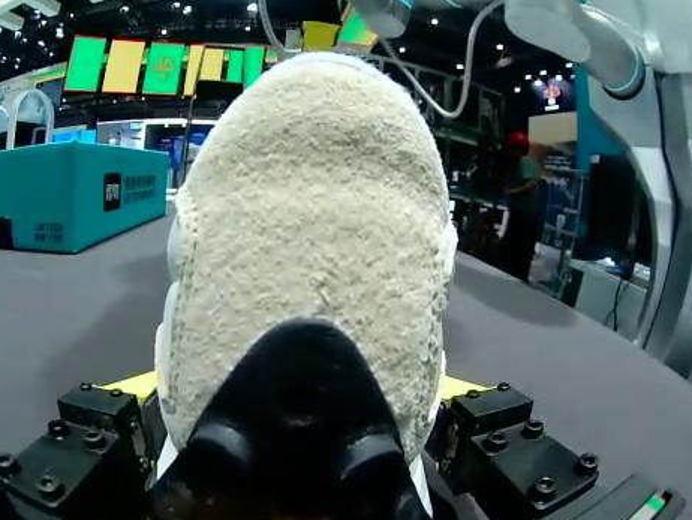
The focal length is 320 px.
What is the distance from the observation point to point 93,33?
11.211ft

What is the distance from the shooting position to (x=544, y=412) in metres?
0.14

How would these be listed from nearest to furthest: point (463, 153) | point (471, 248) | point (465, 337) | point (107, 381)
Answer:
point (107, 381) → point (465, 337) → point (463, 153) → point (471, 248)

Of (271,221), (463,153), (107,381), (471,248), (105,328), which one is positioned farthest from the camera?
(471,248)

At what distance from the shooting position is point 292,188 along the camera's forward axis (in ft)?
0.25

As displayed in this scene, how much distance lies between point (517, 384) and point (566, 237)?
2.21 metres

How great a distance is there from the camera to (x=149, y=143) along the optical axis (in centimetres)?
447.0

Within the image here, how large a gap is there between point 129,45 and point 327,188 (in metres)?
6.79

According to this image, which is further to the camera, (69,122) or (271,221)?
(69,122)

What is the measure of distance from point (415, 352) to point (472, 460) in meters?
0.04

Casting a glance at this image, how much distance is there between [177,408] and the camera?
6.4cm

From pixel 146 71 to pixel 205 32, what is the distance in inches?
51.76

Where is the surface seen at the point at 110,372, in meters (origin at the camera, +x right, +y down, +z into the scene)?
(-0.118, 0.058, 0.121)

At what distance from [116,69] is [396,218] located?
6698 mm

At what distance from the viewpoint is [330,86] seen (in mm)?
79

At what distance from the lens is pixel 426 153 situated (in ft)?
0.28

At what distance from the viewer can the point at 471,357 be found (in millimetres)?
197

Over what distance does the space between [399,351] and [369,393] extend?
0.044 feet

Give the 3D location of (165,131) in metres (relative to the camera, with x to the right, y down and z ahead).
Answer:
(-3.054, -2.254, 4.503)

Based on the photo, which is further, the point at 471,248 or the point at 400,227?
the point at 471,248

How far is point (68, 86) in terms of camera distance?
3559 millimetres

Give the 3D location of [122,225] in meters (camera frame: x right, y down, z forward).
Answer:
(-0.348, -0.055, 0.406)

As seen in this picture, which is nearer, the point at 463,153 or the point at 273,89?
the point at 273,89
